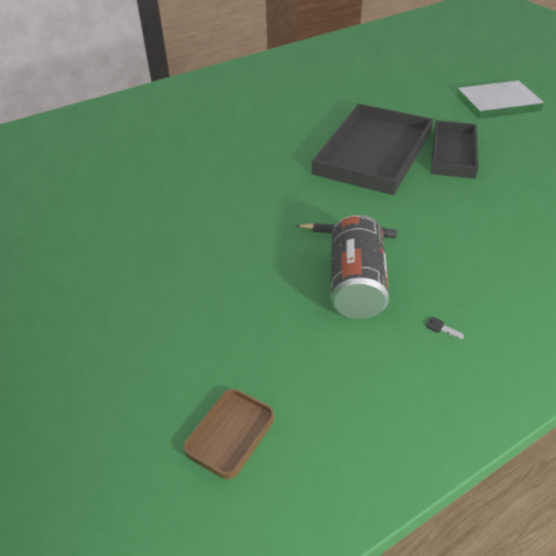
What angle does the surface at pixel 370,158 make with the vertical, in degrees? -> 90°
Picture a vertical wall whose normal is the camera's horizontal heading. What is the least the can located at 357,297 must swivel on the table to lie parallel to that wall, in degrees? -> 86°
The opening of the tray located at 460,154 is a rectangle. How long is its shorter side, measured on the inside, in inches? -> 2.3 inches
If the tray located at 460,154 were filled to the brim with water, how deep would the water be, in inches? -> 0.6 inches
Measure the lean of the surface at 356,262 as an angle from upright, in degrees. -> 81°
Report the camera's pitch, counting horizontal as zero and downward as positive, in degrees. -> 44°
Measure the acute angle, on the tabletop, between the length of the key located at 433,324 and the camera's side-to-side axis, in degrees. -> 36°
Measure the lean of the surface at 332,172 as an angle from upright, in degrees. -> 0°
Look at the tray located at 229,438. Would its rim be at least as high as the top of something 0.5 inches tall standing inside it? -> Nope
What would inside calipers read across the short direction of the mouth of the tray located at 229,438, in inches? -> 2.2 inches
